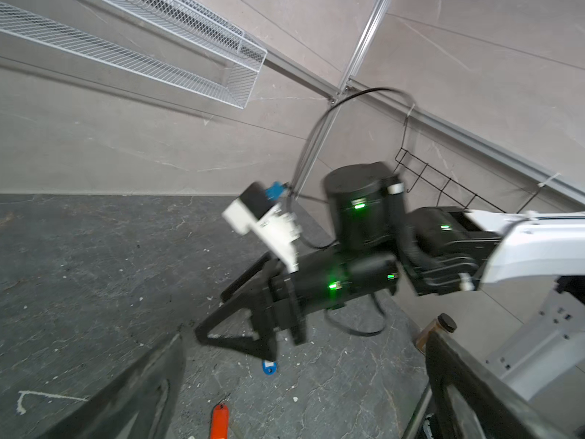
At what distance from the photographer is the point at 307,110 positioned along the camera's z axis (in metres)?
0.859

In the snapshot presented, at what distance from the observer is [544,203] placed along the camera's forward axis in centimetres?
54.4

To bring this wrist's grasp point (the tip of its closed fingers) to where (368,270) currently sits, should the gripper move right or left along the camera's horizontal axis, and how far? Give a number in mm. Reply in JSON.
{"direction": "right", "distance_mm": 70}

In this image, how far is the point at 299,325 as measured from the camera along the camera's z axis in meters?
0.227

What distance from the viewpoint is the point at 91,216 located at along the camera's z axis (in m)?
0.528

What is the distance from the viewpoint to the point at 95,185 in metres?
0.593

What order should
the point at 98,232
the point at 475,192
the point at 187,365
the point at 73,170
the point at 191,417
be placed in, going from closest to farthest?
the point at 191,417, the point at 187,365, the point at 98,232, the point at 73,170, the point at 475,192

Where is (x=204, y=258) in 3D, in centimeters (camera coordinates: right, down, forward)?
(-19.5, 7.9, 56.6)

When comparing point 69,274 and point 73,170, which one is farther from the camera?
point 73,170

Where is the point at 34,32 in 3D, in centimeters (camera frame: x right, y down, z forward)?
(-35.9, -24.4, 35.1)

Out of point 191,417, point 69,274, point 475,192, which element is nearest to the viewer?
point 191,417

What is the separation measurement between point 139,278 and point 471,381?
516 mm

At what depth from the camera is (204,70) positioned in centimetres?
58.3

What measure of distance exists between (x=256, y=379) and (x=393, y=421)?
0.868 ft

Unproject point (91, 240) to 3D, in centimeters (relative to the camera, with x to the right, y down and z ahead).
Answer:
(-37.5, 3.5, 48.4)

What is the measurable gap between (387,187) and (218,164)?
2.136ft

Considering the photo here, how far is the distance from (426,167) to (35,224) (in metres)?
0.917

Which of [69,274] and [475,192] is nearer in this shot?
[69,274]

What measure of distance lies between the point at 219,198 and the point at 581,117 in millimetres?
925

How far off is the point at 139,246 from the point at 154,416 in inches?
20.03

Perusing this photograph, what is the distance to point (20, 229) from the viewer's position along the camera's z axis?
447 mm

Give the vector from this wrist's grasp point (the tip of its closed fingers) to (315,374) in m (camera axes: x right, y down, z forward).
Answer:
(0.039, 0.217, 0.364)

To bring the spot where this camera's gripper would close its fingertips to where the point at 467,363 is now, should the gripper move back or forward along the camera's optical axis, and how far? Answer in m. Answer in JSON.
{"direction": "back", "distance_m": 0.021}

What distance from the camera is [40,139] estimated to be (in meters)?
0.491

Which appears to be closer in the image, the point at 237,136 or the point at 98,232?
the point at 98,232

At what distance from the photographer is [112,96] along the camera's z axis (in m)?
0.514

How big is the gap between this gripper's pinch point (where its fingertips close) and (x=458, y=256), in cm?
18.9
